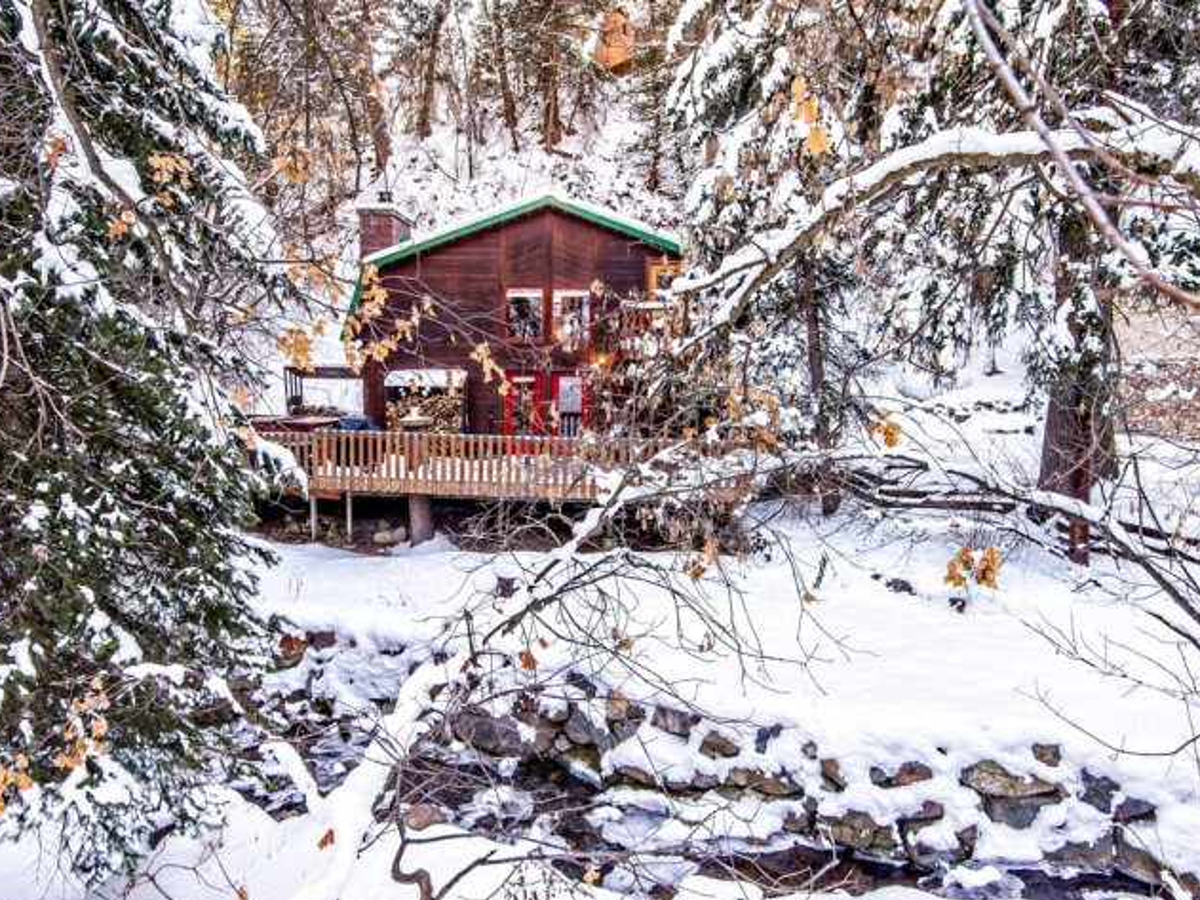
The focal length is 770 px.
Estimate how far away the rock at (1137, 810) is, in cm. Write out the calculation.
Edge pixels: (1114, 809), (1155, 814)
Actual size ≈ 38.4 cm
Size in the image = √((1155 - 1114)² + (814 - 809)²) = 41 px
Depth = focal length × actual size / size in the image = 770 × 38.4 / 41 = 721.2 cm
